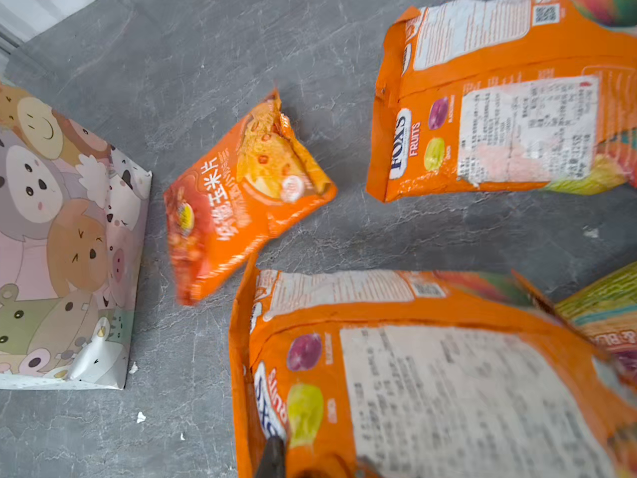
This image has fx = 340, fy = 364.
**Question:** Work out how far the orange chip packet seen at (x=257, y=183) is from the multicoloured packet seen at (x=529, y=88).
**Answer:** 16.9 cm or so.

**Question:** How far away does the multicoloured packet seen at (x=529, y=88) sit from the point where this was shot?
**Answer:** Estimated at 17.6 cm.

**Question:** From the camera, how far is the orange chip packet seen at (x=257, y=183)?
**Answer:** The depth is 25.3 cm.

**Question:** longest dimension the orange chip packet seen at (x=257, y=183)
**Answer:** My estimate is 13.9 cm.

